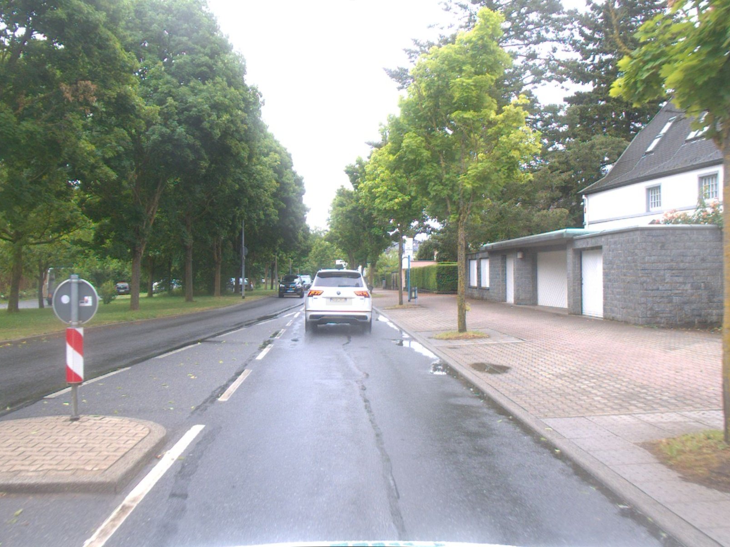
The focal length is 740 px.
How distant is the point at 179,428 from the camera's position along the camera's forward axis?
23.4 ft

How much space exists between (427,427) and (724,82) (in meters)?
4.00

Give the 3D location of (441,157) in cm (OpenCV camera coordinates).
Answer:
(192, -278, 1841)

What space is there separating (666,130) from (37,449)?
35836mm

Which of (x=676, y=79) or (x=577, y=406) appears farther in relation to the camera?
(x=577, y=406)

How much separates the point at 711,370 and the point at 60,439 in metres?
8.59

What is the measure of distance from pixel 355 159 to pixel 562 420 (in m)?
49.7

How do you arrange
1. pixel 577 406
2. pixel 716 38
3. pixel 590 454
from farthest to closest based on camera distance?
pixel 577 406, pixel 590 454, pixel 716 38

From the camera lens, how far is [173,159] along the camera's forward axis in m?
26.4

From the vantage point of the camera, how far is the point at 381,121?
19.2 m

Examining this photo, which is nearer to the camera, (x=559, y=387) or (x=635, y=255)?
(x=559, y=387)

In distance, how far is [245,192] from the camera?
118ft

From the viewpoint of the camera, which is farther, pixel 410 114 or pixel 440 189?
pixel 410 114

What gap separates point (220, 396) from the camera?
9043 millimetres

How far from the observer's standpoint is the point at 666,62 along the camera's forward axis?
6515 millimetres

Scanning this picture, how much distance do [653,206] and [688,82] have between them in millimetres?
29338

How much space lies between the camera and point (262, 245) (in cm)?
6536

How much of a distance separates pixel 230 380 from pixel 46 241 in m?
25.7

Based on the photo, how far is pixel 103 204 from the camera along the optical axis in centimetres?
3073

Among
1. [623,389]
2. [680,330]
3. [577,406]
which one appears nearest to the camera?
[577,406]

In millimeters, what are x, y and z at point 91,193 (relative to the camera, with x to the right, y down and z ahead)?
(-10697, -2993, 28571)

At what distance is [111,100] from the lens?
1986cm

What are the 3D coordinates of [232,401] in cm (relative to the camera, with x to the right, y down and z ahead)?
(-157, 145, 869)
